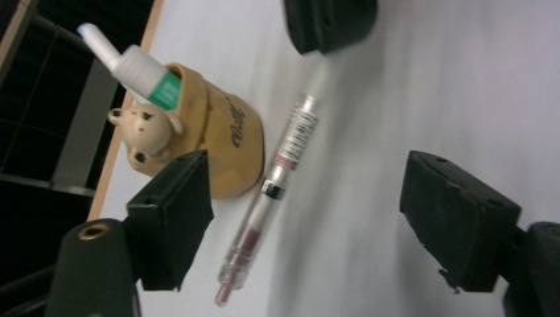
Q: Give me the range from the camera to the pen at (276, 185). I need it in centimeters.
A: That's 11.4 centimeters.
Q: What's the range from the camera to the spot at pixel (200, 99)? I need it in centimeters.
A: Approximately 18.2 centimeters.
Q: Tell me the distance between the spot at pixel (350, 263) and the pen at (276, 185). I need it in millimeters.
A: They're about 77 millimeters apart.
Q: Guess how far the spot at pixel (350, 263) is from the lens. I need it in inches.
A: That's 6.2 inches.
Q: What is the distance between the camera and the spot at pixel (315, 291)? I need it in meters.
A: The camera is 0.166 meters from the spot at pixel (315, 291).
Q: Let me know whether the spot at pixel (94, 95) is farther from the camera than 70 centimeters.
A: yes
